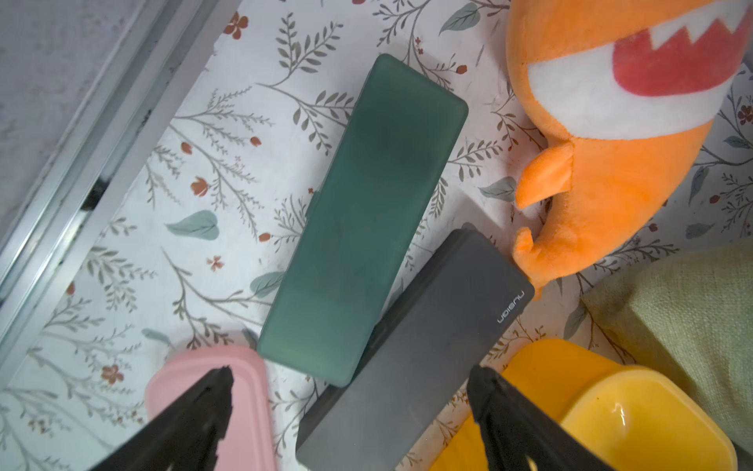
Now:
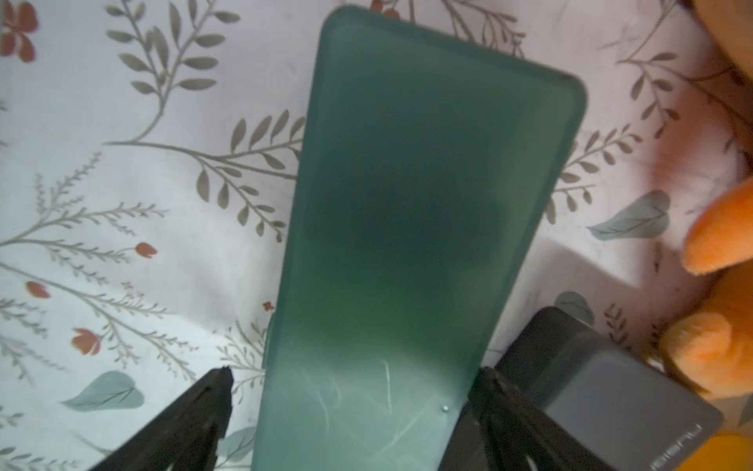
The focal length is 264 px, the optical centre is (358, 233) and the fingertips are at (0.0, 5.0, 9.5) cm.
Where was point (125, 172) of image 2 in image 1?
[260, 99]
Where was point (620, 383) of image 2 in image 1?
[484, 255]
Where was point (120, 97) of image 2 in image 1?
[271, 65]
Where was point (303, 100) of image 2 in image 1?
[354, 90]
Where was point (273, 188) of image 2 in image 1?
[330, 126]
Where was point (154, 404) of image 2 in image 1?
[223, 240]
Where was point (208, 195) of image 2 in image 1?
[297, 121]
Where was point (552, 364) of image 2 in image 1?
[455, 247]
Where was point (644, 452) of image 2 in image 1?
[497, 306]
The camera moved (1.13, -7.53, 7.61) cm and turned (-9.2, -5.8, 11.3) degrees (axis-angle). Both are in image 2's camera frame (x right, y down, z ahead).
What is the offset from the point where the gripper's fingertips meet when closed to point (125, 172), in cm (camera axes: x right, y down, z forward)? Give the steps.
Match in image 1: (260, 99)
Lens distortion: small
With the camera's turn undone = (260, 99) rotated by (9.2, 5.8, -11.3) degrees = (252, 69)
Shift in x = 252 - 125 = 127 px
Pixels from centre = 252 - 358 = -106 px
Depth = (focal length * move right - pixels from centre * move ahead) / shift = (264 * 1.13 - (-106) * 7.61) / 127 = (298.32 - (-806.66)) / 127 = 1104.98 / 127 = 8.7 cm
Right of the camera = (x - centre x) * depth / focal length = (125 - 358) * 8.7 / 264 = -7.7 cm
Down from the camera = (y - centre y) * depth / focal length = (172 - 233) * 8.7 / 264 = -2.0 cm
From the fingertips = (right, down, depth) - fingertips = (-7.7, -2.0, 8.7) - (0.0, 5.0, 9.5) = (-7.7, -7.0, -0.8) cm
Between the fingers? no
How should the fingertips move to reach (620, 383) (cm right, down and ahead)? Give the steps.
Match in image 1: (484, 255)
Lens distortion: small
With the camera's turn undone = (484, 255) rotated by (9.2, 5.8, -11.3) degrees = (517, 183)
Shift in y = 183 - 383 = -200 px
Pixels from centre = 183 - 233 = -50 px
Depth = (focal length * move down - pixels from centre * move ahead) / shift = (264 * (-7.53) - (-50) * 7.61) / (-200) = (-1987.92 - (-380.5)) / (-200) = -1607.42 / (-200) = 8.0 cm
Right of the camera: about 8.0 cm
Down from the camera: about 4.3 cm
From the fingertips = (right, down, depth) - fingertips = (8.0, 4.3, 8.0) - (0.0, 5.0, 9.5) = (8.0, -0.7, -1.5) cm
Between the fingers? no
